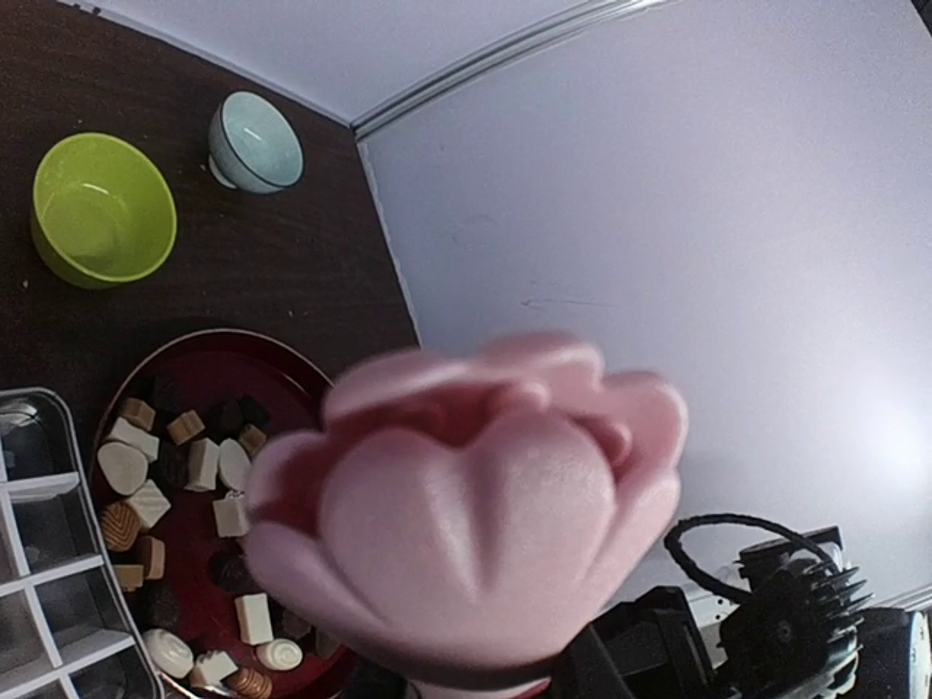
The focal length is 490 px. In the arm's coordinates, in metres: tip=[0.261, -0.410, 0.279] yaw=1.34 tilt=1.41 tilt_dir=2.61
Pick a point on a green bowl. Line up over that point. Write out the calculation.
Green bowl: at (105, 219)
Going straight down, the gripper lands at: (70, 618)
Error right in the picture ≈ -0.124 m (as if seen from straight overhead; perspective puts the point's pixel right of the landing spot)
Error up in the picture ≈ 0.239 m
Picture right, in the arm's axes = (cos(yaw), sin(yaw)) = (cos(1.34), sin(1.34)) = (0.229, 0.973)
Picture up, in the arm's axes = (-sin(yaw), cos(yaw)) = (-0.973, 0.229)
Move = error right × picture right + error up × picture up = -0.124 × (0.229, 0.973) + 0.239 × (-0.973, 0.229) = (-0.261, -0.066) m
Target = tip + move = (0.261, -0.410) + (-0.261, -0.066) = (0.000, -0.476) m
Distance to move = √((-0.261)² + (-0.066)²) = 0.269 m
Already lined up (within 0.02 m)? 0.269 ≥ 0.02, so no
